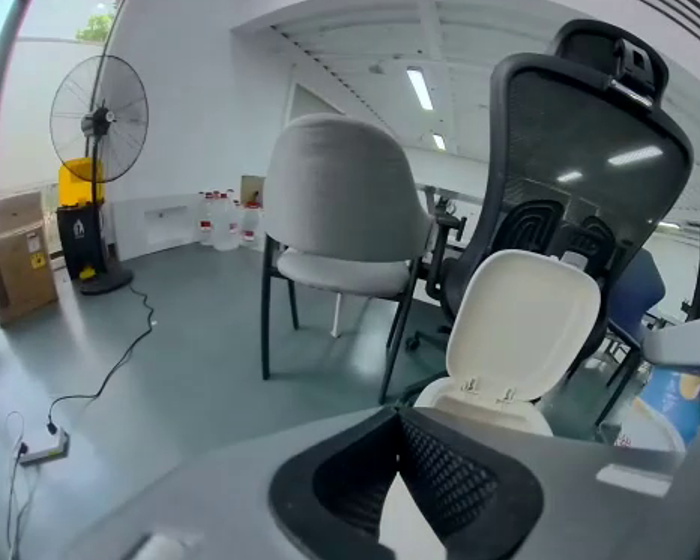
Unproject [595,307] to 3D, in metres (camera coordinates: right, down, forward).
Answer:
(0.313, 0.029, 0.189)

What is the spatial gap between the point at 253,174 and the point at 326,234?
304.9cm

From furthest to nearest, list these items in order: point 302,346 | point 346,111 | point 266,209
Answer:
point 346,111
point 302,346
point 266,209

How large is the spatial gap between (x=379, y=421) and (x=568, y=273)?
0.956ft

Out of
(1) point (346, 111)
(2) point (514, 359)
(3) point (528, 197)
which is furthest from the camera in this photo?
(1) point (346, 111)

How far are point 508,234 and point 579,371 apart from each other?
1.275 meters

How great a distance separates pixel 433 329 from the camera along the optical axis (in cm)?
122.9

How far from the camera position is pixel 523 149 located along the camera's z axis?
1.144 ft

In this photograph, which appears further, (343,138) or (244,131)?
(244,131)

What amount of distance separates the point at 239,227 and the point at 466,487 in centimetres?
257.0

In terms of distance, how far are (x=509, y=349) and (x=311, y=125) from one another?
48.4 centimetres

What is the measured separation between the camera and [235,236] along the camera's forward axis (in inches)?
87.93

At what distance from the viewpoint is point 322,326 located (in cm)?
115.7

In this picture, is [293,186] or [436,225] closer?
[293,186]

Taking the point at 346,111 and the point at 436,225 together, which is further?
the point at 346,111

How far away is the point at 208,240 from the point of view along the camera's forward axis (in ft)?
7.297

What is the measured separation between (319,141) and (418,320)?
116.6 cm

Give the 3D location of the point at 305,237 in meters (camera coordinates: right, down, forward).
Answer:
(-0.096, -0.090, 0.493)

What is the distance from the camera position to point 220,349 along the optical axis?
918mm

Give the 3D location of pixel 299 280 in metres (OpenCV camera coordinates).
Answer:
(-0.144, -0.001, 0.656)

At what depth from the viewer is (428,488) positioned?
6.8cm

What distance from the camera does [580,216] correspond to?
34.9cm

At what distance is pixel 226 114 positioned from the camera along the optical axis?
2.225 m
